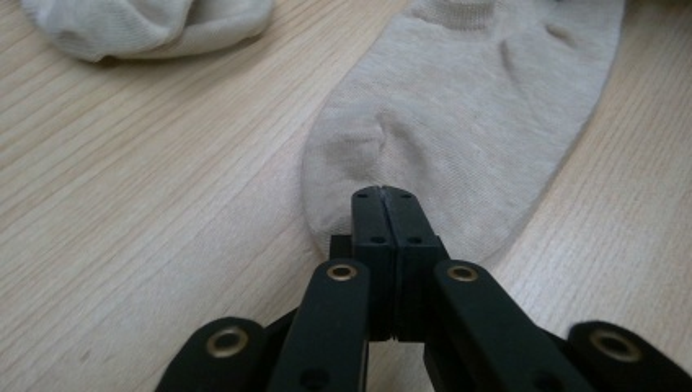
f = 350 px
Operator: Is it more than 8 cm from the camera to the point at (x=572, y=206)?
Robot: yes
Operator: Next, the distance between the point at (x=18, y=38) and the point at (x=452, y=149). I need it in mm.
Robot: about 168 mm
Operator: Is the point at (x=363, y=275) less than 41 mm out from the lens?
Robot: no
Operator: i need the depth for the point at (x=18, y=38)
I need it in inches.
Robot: about 5.3 in
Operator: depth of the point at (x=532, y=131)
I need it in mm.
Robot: about 137 mm
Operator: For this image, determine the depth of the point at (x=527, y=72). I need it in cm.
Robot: about 14.9 cm
